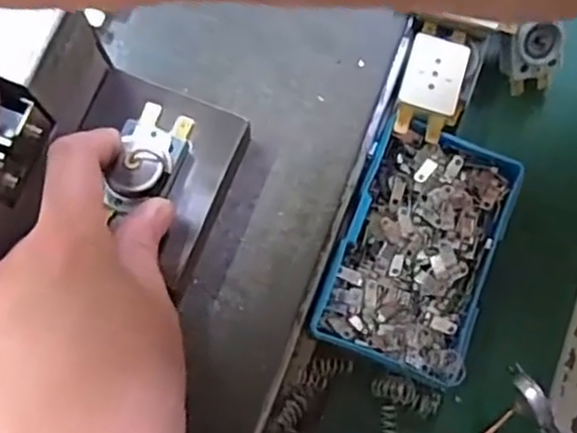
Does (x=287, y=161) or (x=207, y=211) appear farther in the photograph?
(x=287, y=161)

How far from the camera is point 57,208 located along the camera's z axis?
0.759 ft

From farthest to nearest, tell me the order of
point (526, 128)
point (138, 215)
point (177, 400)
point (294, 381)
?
point (526, 128) → point (294, 381) → point (138, 215) → point (177, 400)

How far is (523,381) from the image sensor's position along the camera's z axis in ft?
0.98

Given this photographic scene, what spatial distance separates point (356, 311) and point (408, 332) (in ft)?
0.09

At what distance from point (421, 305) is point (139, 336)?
0.16 meters

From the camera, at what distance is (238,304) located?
1.016ft

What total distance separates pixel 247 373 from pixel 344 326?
0.170 feet

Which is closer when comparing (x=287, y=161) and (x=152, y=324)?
(x=152, y=324)

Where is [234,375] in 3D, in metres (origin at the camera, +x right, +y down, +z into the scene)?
(-0.023, 0.068, 0.299)

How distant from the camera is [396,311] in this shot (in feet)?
1.09

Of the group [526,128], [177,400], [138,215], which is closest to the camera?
[177,400]

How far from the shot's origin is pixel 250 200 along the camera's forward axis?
1.054ft

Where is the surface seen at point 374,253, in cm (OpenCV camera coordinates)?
(4.2, 1.8, 34.0)

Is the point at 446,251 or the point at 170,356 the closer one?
the point at 170,356

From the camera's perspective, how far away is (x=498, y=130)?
374 millimetres

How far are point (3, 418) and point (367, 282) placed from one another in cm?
18.0

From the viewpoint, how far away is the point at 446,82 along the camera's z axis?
0.33 meters

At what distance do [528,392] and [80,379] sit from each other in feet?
0.63

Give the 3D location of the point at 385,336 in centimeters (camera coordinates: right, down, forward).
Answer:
(4.5, 5.6, 32.6)

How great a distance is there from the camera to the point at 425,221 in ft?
1.12

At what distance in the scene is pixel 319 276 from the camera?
0.32 m

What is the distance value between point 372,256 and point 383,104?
0.08 m
